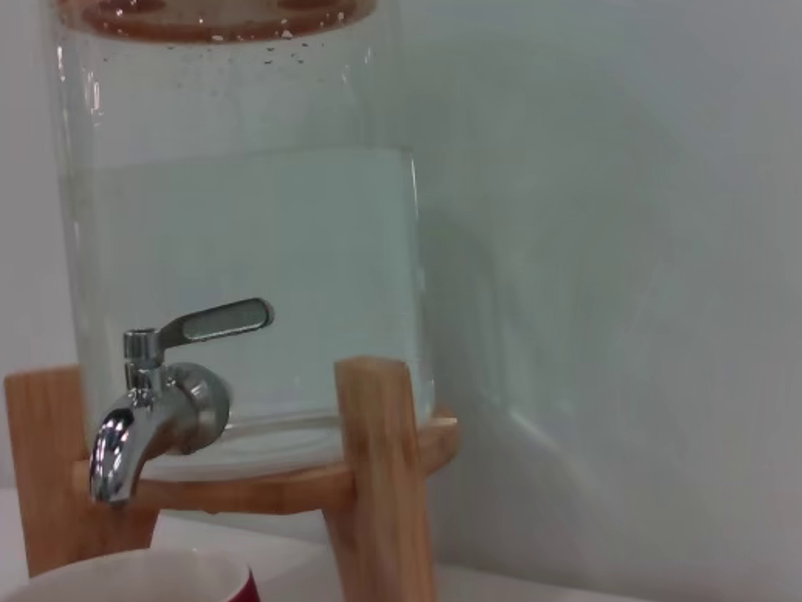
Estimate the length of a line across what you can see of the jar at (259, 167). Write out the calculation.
Actual span ≈ 14.0 cm
Opposite edges: (61, 192), (408, 149)
Span in pixels = √((408 − 61)² + (192 − 149)²) = 350 px
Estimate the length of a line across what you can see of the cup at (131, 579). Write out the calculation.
Actual span ≈ 7.6 cm
Opposite edges: (33, 579), (253, 579)
Span in pixels = 253 − 33 = 220 px
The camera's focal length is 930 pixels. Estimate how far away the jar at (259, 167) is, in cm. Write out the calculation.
Depth = focal length × actual span ÷ span in pixels = 930 × 14.0 ÷ 350 = 37.2 cm
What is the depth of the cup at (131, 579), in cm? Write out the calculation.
Depth = focal length × actual span ÷ span in pixels = 930 × 7.6 ÷ 220 = 32.1 cm
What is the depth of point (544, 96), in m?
0.471
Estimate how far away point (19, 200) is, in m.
0.753
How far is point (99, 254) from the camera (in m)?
0.362
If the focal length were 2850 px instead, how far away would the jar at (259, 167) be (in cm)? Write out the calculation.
Depth = focal length × actual span ÷ span in pixels = 2850 × 14.0 ÷ 350 = 114.0 cm
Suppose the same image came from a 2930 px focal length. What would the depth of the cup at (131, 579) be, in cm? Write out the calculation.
Depth = focal length × actual span ÷ span in pixels = 2930 × 7.6 ÷ 220 = 101.2 cm
